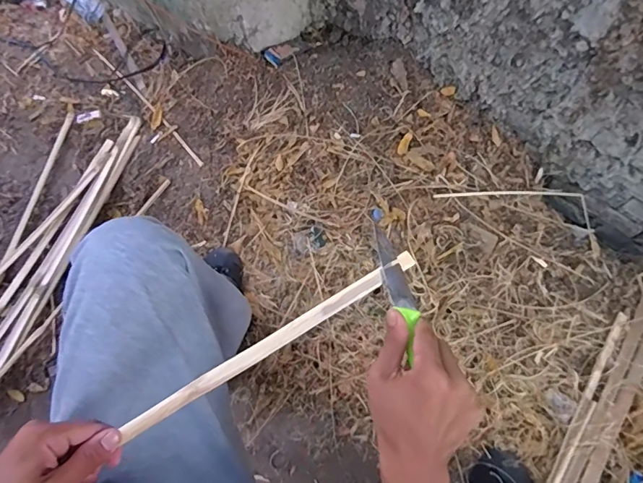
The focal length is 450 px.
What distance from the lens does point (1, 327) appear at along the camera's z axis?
0.900m

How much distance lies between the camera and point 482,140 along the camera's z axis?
985 mm

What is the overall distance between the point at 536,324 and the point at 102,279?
732mm

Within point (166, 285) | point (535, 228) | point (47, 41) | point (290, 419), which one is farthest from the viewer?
point (47, 41)

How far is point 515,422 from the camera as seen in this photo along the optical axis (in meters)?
0.783

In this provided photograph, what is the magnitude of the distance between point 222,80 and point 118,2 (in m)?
0.468

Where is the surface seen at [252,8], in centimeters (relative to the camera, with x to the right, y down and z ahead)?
(-14.6, -49.4, 95.7)

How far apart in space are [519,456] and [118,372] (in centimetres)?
67.2

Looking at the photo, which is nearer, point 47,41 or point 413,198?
point 413,198

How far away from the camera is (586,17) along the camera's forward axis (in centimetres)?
72.8

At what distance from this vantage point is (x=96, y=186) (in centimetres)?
101.0

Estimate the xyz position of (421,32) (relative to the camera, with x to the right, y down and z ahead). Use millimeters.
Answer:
(214, -446, 965)

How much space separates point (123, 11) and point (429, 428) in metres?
1.322

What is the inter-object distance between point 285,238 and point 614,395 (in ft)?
2.196

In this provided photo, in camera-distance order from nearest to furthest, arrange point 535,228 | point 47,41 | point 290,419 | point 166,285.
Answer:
point 166,285 < point 290,419 < point 535,228 < point 47,41

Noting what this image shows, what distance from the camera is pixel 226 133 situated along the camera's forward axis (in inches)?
40.53

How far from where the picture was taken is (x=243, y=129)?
1021 millimetres

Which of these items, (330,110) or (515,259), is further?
(330,110)

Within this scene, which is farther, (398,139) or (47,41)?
(47,41)

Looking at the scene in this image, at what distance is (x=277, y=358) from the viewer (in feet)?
2.820

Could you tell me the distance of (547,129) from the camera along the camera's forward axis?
921 millimetres

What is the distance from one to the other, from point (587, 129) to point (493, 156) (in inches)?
7.09

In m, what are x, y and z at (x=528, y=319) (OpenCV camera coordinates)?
(0.385, 0.146, 0.839)
